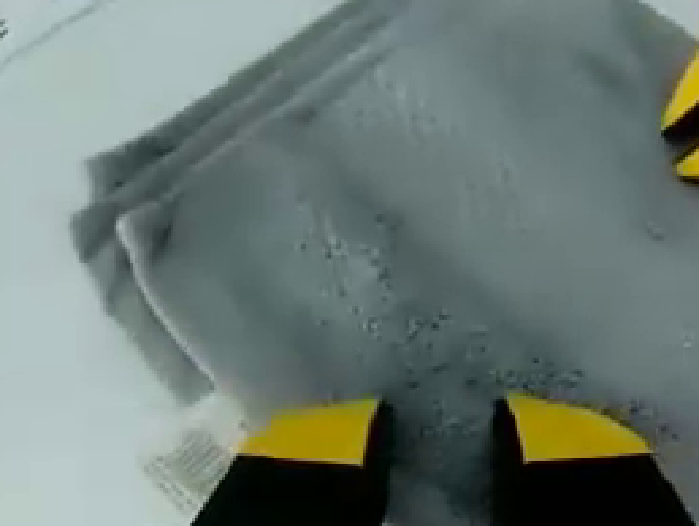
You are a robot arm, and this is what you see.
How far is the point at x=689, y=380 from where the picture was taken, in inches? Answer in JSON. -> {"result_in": 4.9}
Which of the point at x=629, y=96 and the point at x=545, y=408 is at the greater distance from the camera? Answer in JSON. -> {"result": "point at x=629, y=96"}
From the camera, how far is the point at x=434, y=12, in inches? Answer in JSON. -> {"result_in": 6.5}
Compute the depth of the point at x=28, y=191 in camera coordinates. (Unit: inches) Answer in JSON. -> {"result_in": 7.6}
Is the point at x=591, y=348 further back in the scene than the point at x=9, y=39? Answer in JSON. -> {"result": false}
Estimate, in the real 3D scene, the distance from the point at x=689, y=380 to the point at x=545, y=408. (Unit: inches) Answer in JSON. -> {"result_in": 2.1}
